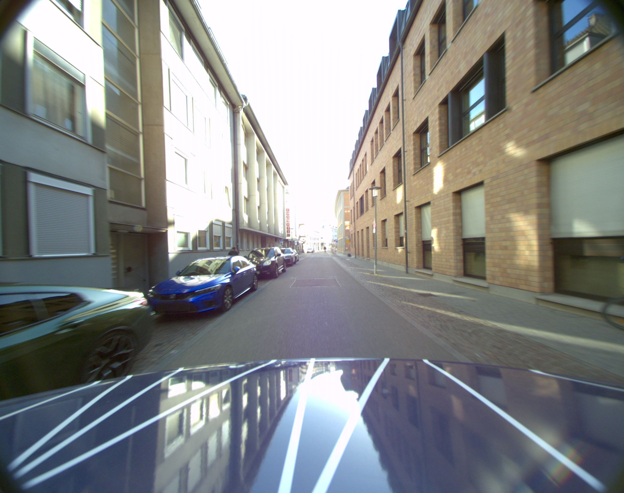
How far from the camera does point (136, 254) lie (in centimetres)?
772

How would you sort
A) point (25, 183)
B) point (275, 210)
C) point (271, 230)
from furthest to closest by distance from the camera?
point (275, 210) > point (271, 230) > point (25, 183)

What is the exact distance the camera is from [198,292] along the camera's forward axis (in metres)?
5.45

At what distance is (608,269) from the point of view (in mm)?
4360

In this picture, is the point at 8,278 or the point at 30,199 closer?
the point at 8,278

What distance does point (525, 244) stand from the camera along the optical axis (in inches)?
213

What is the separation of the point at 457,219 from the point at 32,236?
1148cm

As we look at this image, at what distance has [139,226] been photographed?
778 centimetres

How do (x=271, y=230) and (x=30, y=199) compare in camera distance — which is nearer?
(x=30, y=199)

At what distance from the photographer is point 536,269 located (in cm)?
518

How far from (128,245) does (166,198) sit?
2074 millimetres

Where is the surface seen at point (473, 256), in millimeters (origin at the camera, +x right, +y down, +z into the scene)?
(5911, 274, 8092)

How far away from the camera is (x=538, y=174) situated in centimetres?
511

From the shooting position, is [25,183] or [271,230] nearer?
[25,183]

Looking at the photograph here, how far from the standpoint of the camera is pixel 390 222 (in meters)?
14.8

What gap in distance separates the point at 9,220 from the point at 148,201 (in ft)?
13.9

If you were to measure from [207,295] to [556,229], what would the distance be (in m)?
8.18

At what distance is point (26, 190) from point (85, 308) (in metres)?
3.70

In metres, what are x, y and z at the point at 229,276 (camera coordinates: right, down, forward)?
(-2.41, 0.79, 6.31)

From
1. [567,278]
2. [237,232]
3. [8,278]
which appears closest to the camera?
[8,278]

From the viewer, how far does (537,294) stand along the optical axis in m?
5.19

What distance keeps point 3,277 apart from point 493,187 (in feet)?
36.3

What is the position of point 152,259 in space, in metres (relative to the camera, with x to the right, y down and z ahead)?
(-5.89, 0.38, 8.00)
